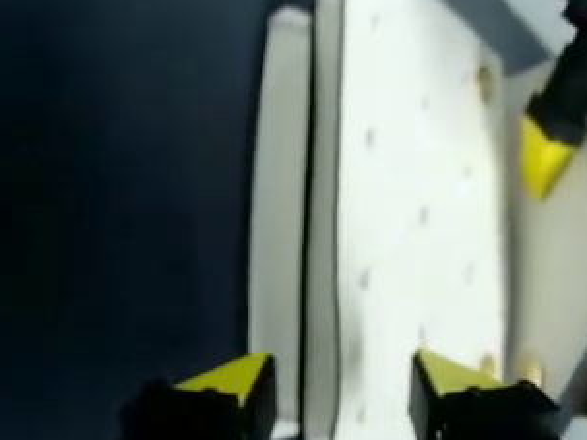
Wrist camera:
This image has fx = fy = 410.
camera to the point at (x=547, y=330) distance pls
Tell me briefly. Roughly 6.7 in.
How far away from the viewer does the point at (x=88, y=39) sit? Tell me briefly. About 5.1 in from the camera.
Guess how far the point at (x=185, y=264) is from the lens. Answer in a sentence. That's 6.0 in.
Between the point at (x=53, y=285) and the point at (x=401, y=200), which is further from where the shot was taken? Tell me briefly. Farther: the point at (x=401, y=200)
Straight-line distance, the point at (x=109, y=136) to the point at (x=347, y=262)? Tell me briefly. Roughly 3.7 in in a straight line.
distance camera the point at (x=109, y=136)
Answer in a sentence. Its depth is about 5.4 in.
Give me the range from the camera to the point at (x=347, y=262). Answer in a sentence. I'd estimate 5.0 in.
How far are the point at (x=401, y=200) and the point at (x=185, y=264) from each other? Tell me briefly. Best guess: 3.3 in.
